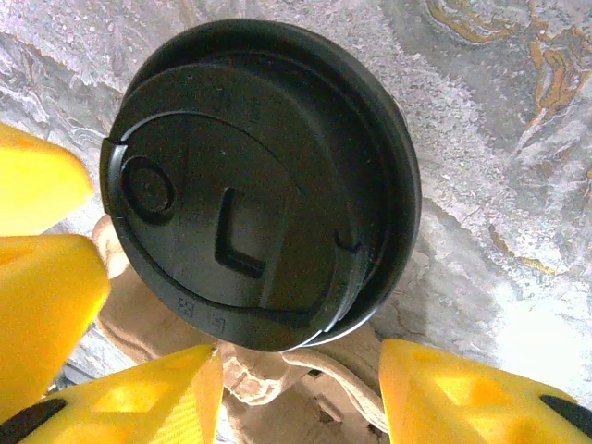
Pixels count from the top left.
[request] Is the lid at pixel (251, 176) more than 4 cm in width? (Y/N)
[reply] Y
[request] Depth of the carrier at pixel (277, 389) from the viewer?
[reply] It's 18.2 cm away.
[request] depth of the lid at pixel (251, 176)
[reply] Its depth is about 7.5 cm.
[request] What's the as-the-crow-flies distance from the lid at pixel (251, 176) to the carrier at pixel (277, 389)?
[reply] Approximately 14.3 cm.
